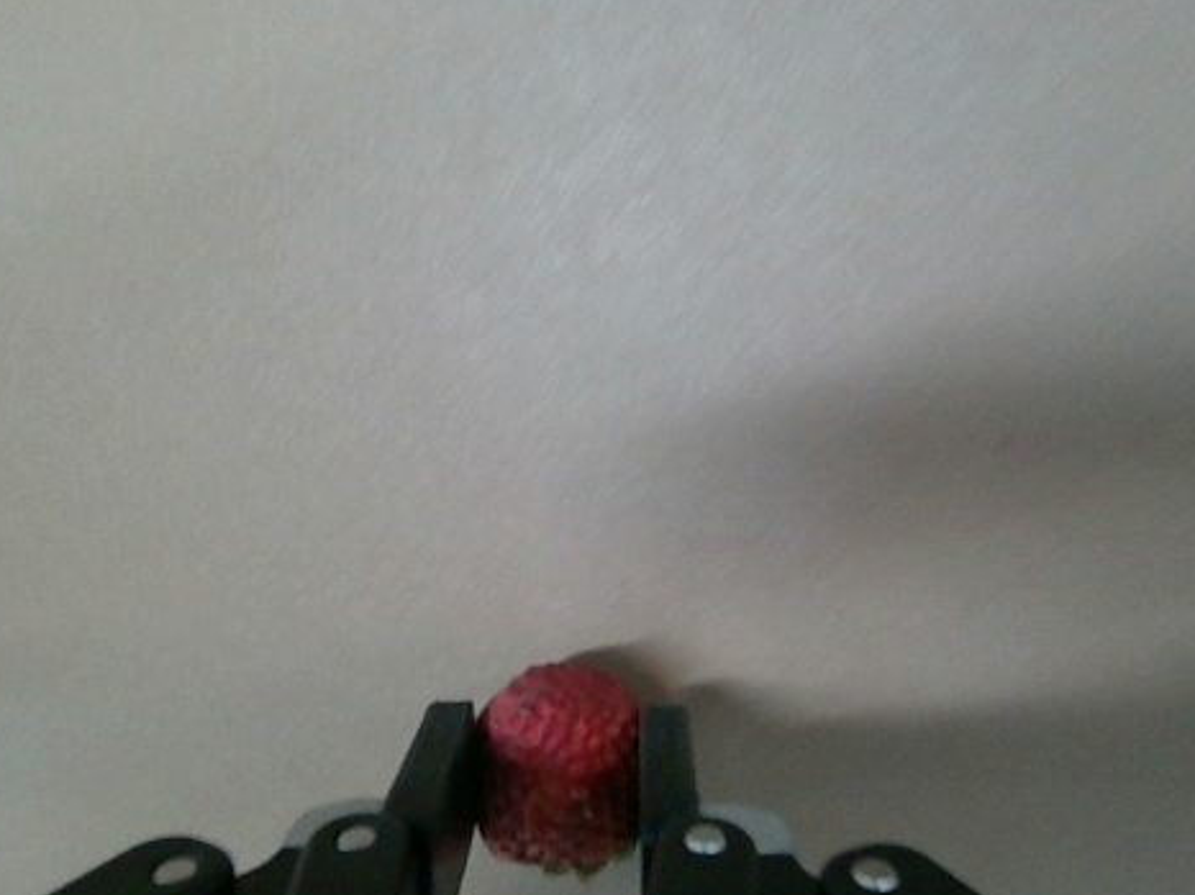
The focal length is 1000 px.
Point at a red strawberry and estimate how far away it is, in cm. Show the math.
Pixel: (560, 732)
Opposite edges: (559, 665), (559, 870)
Apparent size = 870 - 665 = 205 px
Real size ≈ 3.0 cm
Distance = focal length × real size / apparent size = 1000 × 3.0 / 205 = 14.6 cm
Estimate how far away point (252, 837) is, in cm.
19.7
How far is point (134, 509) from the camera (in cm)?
19.6
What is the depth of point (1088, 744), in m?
0.152
